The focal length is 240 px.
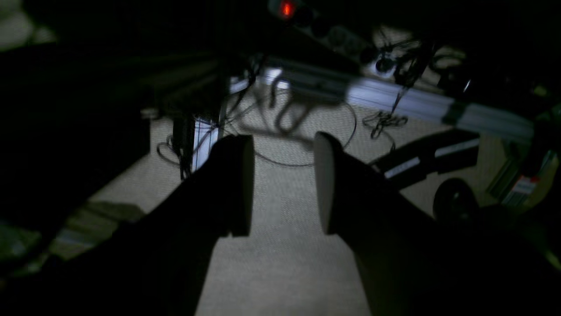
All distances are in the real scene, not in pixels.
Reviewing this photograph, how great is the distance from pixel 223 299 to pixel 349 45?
1.259 m

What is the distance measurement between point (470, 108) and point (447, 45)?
0.160m

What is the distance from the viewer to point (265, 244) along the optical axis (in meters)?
1.036

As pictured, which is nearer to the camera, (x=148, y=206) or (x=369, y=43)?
(x=369, y=43)

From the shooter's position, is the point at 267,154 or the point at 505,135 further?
the point at 267,154

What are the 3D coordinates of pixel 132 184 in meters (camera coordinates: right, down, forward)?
(-0.603, 0.107, 0.968)

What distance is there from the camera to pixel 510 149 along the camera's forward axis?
0.655 m

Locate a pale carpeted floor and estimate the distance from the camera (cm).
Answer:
(280,263), 108.0 cm

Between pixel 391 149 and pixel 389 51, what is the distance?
1.073 feet

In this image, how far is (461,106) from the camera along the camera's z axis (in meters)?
0.580

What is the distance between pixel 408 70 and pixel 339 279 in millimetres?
928

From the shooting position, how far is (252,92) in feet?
2.422

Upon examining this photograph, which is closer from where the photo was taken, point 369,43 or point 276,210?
point 369,43

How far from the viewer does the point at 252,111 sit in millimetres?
770

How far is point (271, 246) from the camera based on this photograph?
3.408 feet

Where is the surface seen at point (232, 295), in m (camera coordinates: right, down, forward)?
(-0.244, 0.682, 1.197)

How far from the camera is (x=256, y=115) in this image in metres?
0.774

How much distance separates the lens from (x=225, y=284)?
116.7 cm
